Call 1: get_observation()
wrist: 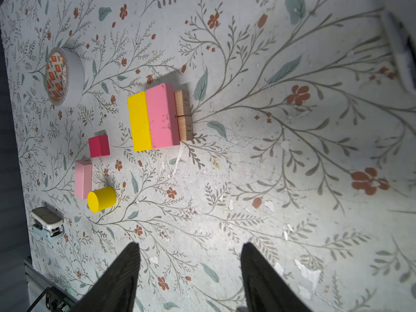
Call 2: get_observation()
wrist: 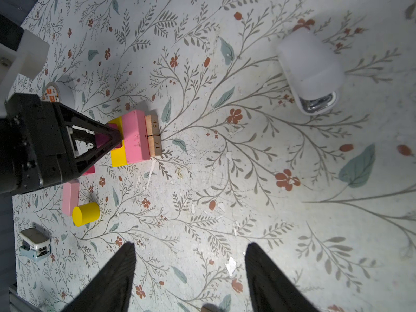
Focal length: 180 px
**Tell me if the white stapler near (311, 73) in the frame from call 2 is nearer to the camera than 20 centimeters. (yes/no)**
yes

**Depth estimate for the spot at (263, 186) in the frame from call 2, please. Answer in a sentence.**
Measured from the camera, the spot at (263, 186) in the frame from call 2 is 17.6 centimeters away.

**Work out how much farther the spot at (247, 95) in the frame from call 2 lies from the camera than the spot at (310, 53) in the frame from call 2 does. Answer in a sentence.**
The front-to-back separation from the spot at (310, 53) in the frame from call 2 back to the spot at (247, 95) in the frame from call 2 is 6.0 centimeters.

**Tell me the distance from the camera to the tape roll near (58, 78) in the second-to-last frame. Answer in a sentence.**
The range from the camera to the tape roll near (58, 78) in the second-to-last frame is 30.6 centimeters.

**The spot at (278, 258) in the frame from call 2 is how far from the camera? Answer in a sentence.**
The depth of the spot at (278, 258) in the frame from call 2 is 17.2 centimeters.

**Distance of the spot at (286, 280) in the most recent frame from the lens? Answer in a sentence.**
From the lens, the spot at (286, 280) in the most recent frame is about 7.0 centimeters away.

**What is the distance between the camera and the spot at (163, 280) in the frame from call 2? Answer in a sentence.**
The spot at (163, 280) in the frame from call 2 sits 23.1 centimeters from the camera.

